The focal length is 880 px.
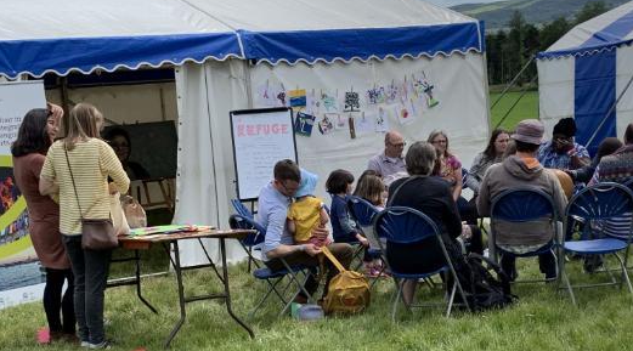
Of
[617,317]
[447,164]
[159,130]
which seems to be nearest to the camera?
[617,317]

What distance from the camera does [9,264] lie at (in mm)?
6612

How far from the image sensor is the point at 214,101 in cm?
748

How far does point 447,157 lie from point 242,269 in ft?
6.36

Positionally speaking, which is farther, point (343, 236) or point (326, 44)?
point (326, 44)

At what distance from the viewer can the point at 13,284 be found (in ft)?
21.7

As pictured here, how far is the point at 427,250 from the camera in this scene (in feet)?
16.7

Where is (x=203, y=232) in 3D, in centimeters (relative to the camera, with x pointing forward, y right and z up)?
(490, -63, -32)

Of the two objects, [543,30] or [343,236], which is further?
[543,30]

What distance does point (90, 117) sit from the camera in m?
4.94

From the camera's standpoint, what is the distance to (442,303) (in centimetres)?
536

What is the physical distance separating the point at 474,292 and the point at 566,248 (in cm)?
64

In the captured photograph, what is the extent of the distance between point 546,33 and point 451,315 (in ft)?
105

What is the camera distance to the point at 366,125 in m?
8.31

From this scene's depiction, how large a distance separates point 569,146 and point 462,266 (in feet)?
7.61

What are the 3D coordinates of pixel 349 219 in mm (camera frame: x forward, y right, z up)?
(6212, 233, -310)

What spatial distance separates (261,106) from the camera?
7.66 metres

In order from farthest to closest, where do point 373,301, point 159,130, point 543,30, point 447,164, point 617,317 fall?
point 543,30 > point 159,130 > point 447,164 > point 373,301 > point 617,317

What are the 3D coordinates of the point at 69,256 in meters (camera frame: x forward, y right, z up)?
(5.11, -1.41, -0.47)

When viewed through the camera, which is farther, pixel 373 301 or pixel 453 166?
pixel 453 166

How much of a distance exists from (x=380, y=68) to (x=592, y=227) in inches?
124

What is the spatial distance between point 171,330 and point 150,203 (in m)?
6.08

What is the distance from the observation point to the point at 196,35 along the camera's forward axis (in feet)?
23.9
